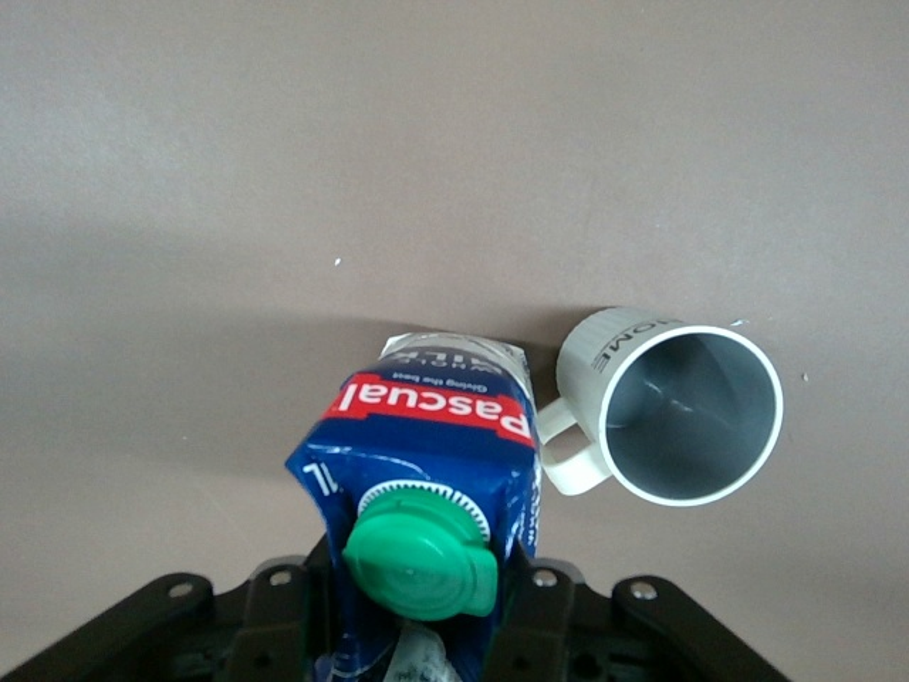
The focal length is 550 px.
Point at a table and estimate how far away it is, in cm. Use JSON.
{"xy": [426, 142], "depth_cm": 29.9}
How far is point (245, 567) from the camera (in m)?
0.338
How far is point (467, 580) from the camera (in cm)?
11.9
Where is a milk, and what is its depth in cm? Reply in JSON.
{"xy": [422, 485], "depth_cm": 12.3}
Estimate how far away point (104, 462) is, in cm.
32.0
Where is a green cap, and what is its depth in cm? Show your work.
Location: (422, 551)
Edge pixels: (343, 554), (493, 554)
Size in the image = 493 - 343 = 150 px
Physical size ≈ 3.4 cm
Distance from the camera = focal length · physical size / size in the image = 550 · 3.4 / 150 = 12.5 cm
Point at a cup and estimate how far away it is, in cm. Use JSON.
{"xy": [675, 407], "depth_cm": 31.1}
